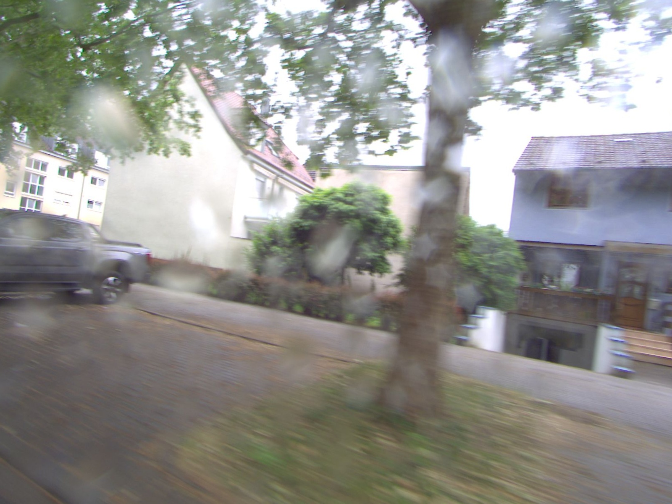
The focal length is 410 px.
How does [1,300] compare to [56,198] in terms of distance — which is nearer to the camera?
[1,300]

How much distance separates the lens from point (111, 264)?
9.55 meters

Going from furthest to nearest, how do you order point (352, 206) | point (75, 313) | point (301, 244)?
point (301, 244) > point (352, 206) > point (75, 313)

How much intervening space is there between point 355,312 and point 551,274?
957cm

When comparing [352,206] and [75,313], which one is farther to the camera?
[352,206]

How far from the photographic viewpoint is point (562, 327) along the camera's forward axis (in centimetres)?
1721

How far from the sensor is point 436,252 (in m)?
3.93

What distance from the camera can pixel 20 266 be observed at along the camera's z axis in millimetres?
7454

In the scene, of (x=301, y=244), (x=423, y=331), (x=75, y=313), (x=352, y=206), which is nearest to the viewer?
(x=423, y=331)

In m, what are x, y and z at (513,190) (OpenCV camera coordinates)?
(6.69, -2.24, 16.12)

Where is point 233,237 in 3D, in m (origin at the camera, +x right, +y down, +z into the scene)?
(-5.46, -0.76, 21.88)

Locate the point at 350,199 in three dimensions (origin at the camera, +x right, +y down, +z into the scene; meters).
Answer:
(0.47, -1.68, 13.90)

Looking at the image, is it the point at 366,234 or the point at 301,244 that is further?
the point at 301,244

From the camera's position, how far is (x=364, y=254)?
13417 millimetres

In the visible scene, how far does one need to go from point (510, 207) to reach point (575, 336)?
5.84 meters

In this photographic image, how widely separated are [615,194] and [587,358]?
621 centimetres

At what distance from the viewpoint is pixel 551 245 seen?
15362mm

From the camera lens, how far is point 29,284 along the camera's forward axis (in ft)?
25.3

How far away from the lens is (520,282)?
54.3ft

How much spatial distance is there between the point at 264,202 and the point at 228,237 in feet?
8.76

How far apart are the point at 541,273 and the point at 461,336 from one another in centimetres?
799

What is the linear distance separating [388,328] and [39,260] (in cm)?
807

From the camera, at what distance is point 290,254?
50.9 ft
